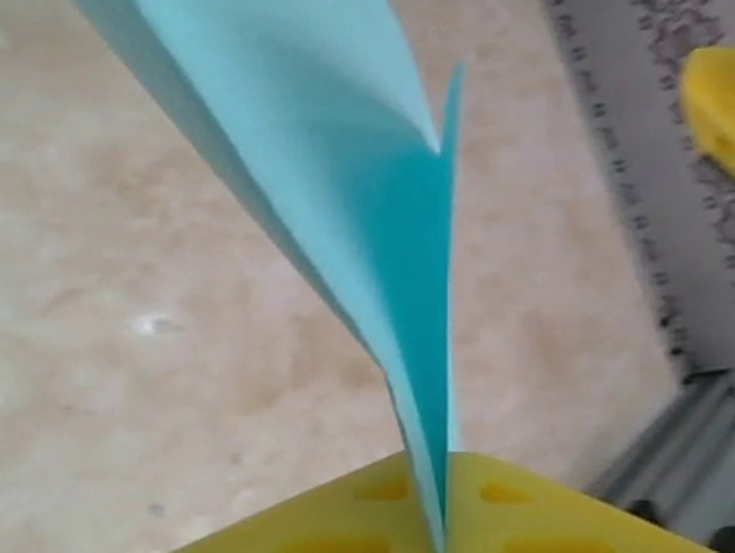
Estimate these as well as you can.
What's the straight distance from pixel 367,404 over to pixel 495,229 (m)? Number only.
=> 0.174
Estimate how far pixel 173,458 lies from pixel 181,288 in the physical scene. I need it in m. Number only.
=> 0.076
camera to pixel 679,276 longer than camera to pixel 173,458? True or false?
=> True
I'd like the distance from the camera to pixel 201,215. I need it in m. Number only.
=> 0.400
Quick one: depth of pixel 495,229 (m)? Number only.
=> 0.558
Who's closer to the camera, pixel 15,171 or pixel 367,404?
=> pixel 15,171
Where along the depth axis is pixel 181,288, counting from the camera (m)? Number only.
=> 0.386
